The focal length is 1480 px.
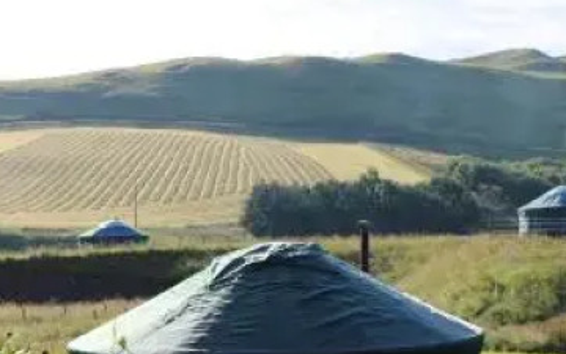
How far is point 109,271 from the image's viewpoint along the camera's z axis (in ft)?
148

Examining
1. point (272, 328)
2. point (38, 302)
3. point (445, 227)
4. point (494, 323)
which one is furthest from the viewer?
point (445, 227)

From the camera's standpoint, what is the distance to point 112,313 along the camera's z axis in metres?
34.3

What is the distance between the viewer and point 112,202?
7373 centimetres

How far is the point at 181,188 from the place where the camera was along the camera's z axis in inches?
3059

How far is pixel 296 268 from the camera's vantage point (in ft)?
44.8

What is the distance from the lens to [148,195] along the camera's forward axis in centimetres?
7524

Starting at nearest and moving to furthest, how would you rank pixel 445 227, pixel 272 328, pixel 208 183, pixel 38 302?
pixel 272 328, pixel 38 302, pixel 445 227, pixel 208 183

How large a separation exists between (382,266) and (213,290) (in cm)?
2989

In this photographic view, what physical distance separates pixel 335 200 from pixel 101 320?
32977 millimetres

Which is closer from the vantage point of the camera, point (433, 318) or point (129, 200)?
point (433, 318)

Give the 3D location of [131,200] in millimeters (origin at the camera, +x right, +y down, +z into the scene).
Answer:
(-7557, 1178, 73887)

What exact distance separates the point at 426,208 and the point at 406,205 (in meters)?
1.02

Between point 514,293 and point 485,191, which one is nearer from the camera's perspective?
point 514,293

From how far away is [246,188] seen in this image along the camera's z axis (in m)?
76.9

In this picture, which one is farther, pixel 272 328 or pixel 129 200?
pixel 129 200

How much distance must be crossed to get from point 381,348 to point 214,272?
200cm

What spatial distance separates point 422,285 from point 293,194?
26.4m

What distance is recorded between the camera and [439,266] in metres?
39.7

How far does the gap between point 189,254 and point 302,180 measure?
107ft

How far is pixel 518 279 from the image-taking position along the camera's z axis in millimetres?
35009

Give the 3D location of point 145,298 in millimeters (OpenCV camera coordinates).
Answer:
(-4003, 3526, 43111)

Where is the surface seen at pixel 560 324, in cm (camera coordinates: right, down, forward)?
(559, 298, 2955)
